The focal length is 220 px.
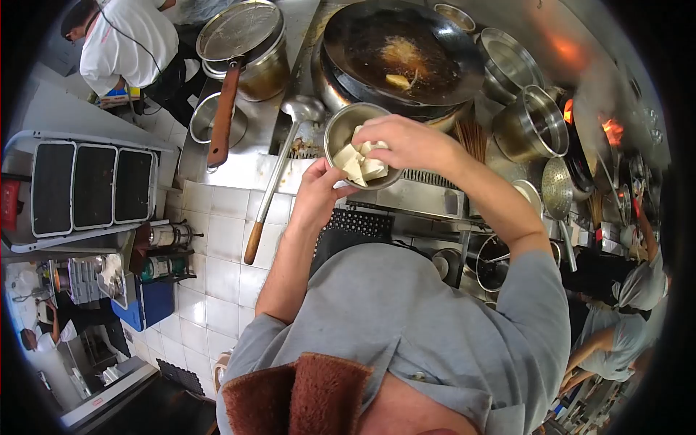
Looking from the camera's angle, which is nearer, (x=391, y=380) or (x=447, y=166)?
(x=391, y=380)

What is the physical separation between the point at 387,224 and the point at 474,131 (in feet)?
2.778

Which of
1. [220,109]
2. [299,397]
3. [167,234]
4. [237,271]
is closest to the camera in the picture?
[299,397]

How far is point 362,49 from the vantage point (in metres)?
0.462

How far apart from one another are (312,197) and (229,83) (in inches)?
11.65

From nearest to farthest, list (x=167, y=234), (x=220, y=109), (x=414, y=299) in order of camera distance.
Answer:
(x=414, y=299), (x=220, y=109), (x=167, y=234)

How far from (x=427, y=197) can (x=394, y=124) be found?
0.345 metres

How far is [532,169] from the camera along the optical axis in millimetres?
569

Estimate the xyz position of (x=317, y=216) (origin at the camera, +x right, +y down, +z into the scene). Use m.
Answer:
(-0.031, -0.005, 0.344)

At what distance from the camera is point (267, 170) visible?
1.827ft

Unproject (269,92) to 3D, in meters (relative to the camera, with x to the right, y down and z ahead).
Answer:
(-0.197, -0.367, 0.543)

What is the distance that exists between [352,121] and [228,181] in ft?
1.299

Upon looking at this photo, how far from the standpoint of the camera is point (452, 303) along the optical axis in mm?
244

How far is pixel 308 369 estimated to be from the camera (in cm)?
13.0

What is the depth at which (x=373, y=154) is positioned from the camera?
0.328m

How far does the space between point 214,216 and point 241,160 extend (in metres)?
0.946

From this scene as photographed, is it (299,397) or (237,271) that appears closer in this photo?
(299,397)

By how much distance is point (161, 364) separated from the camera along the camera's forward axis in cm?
122.2

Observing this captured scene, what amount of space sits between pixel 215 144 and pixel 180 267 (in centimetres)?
132.3

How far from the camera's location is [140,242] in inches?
31.59

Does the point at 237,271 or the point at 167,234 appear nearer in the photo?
the point at 167,234

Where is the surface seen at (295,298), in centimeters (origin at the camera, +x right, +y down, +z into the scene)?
(-7.4, 13.9, 36.9)

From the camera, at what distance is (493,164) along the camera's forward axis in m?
0.581
